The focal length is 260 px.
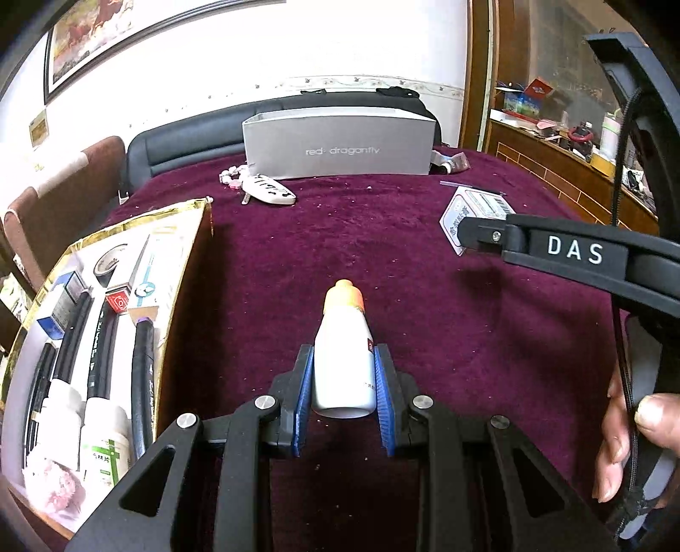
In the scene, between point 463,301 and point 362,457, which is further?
point 463,301

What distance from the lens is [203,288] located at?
0.20 metres

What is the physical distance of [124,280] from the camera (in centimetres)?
17.0

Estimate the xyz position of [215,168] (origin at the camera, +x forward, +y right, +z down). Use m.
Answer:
(0.448, -0.256, -0.244)

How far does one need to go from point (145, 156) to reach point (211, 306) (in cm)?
143.7

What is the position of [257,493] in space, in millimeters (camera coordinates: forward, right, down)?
(43, -19, 46)

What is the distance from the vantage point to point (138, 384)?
11.8 centimetres

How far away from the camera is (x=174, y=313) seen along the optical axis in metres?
0.13

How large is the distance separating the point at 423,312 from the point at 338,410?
0.11 m

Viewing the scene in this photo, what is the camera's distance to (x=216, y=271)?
217 millimetres

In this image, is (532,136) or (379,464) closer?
(379,464)

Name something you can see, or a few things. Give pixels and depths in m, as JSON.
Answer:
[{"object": "gold-edged tray", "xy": [187, 212], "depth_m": 0.247}, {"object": "maroon tablecloth", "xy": [323, 246], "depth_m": 0.242}, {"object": "orange cap", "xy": [344, 297], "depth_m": 0.131}, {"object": "white remote", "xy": [272, 192], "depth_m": 0.294}]

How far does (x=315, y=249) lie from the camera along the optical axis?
23.9 centimetres

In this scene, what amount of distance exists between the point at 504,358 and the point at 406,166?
325 millimetres

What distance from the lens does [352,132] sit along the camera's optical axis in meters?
0.32

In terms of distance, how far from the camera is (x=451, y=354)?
157mm

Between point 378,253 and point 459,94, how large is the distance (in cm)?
181.5

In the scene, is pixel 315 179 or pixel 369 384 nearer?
pixel 369 384
